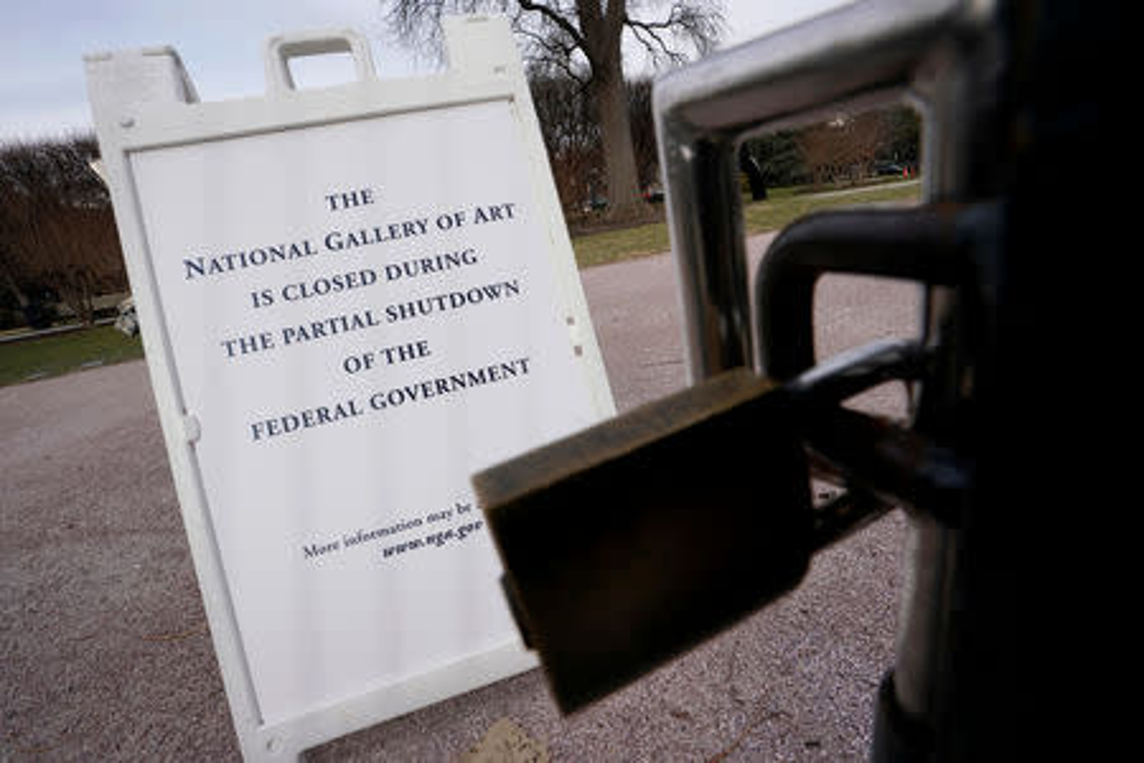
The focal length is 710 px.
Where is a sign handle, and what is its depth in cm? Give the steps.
Pixel: (313, 49)
Edge pixels: (265, 62), (367, 47)
Apparent span = √((367 - 265)² + (62 - 47)²) = 103 px
Real span ≈ 14.0 cm
Depth = focal length · real span / apparent span = 710 · 14.0 / 103 = 96.5 cm
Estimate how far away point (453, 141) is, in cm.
95.6
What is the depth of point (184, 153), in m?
0.917
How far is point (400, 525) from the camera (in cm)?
95.6
